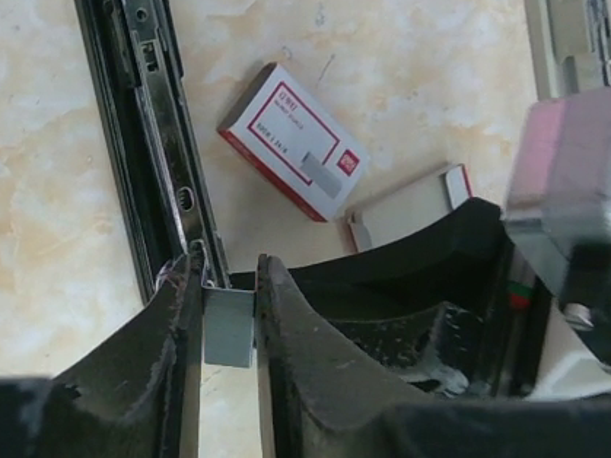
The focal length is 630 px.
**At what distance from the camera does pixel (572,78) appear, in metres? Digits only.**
0.369

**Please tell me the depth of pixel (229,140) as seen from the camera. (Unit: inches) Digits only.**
10.7

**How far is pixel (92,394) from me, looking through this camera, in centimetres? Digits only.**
7.2

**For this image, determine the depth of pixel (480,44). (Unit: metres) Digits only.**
0.346

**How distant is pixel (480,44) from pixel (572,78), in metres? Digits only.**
0.062

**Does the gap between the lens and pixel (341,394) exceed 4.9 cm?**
yes

